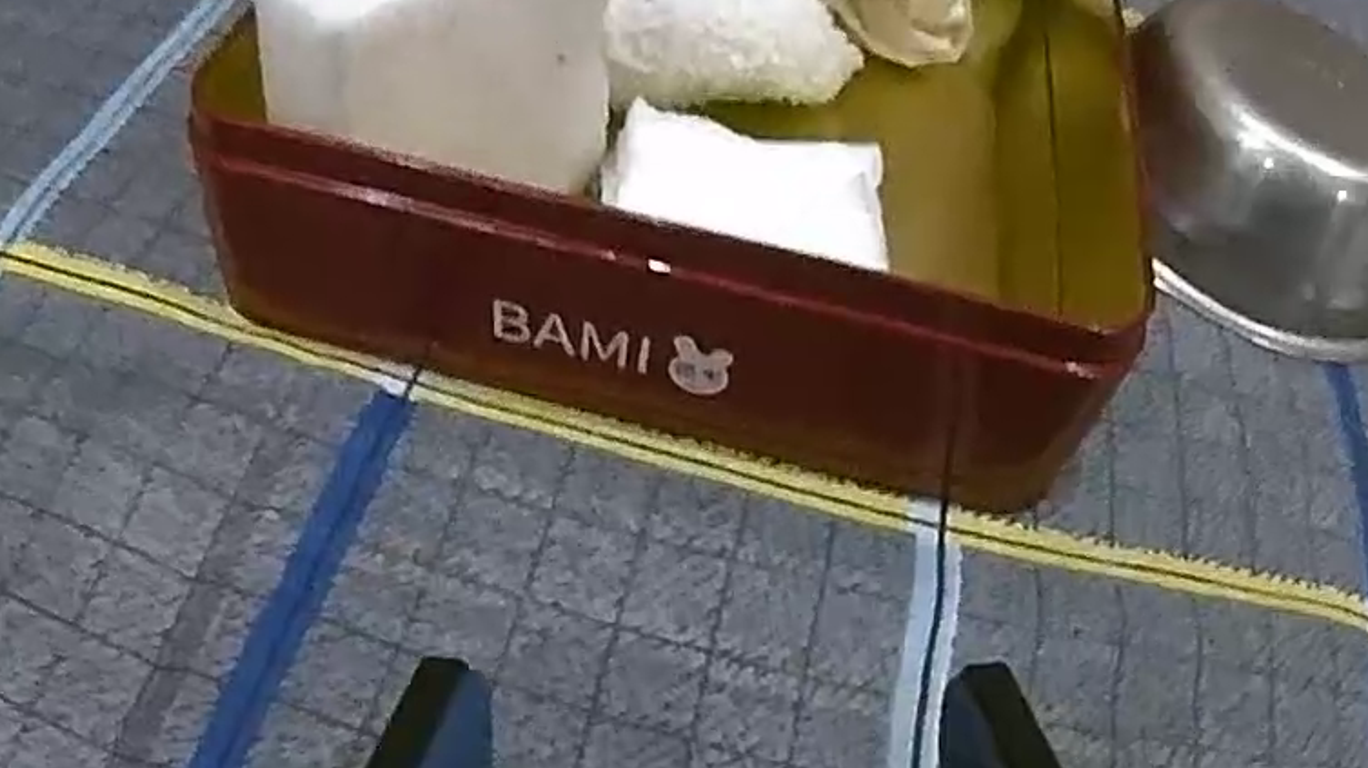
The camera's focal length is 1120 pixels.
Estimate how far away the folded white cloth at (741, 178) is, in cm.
23.3
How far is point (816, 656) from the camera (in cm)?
18.4
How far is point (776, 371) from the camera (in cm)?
18.9
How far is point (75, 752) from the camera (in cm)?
15.0
